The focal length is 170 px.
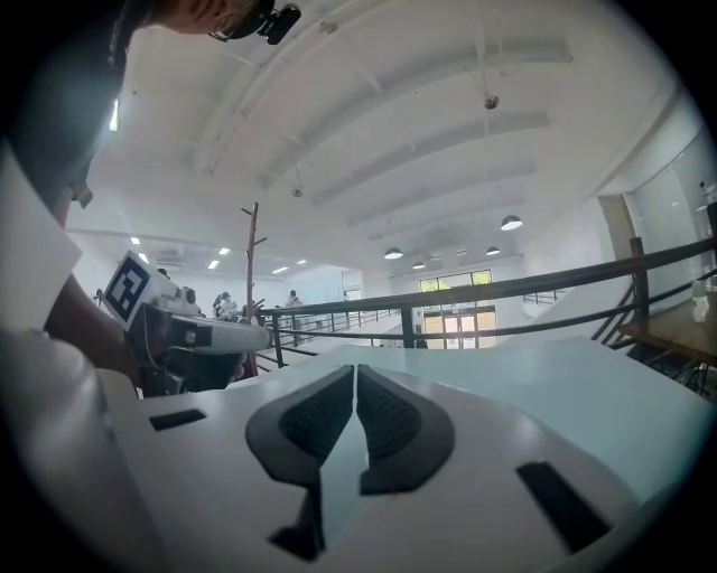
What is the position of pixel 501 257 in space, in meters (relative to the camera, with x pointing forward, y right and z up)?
(5.141, 5.231, 0.950)

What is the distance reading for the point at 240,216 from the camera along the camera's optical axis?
3.11m

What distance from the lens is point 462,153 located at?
8.816ft

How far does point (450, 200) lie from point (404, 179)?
61.79 inches

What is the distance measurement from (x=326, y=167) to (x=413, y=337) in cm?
366.5

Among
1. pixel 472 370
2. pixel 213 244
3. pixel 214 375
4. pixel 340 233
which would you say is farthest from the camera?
pixel 340 233

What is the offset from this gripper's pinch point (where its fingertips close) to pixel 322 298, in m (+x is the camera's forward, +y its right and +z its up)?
(5.607, -1.261, -0.445)

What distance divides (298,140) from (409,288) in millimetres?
5537

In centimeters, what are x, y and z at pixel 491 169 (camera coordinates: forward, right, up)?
(292.3, 309.5, 268.3)

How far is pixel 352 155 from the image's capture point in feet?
9.48

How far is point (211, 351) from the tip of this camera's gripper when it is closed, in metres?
0.13

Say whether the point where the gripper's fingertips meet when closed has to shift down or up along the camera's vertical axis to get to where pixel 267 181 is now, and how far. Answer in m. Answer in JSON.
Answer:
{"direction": "up", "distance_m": 2.238}

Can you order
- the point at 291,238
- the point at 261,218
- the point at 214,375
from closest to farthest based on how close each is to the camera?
1. the point at 214,375
2. the point at 261,218
3. the point at 291,238

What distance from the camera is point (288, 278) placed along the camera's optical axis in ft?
19.64

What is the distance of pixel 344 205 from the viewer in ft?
14.71

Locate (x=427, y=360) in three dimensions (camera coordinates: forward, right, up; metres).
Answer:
(0.620, 0.274, -0.310)

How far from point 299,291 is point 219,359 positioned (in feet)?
19.47

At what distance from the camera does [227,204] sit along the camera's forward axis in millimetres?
2808

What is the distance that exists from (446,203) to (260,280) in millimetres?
6512

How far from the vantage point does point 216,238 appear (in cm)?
294.9

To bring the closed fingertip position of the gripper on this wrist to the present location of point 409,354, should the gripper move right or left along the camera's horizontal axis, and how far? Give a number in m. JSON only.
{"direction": "right", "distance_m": 0.238}

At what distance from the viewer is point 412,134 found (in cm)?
244.1

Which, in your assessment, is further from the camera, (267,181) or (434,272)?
(434,272)

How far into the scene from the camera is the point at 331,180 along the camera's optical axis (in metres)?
3.55

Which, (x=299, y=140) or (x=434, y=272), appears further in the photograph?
(x=434, y=272)

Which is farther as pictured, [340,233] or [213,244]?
[340,233]

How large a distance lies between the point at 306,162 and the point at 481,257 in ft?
20.61
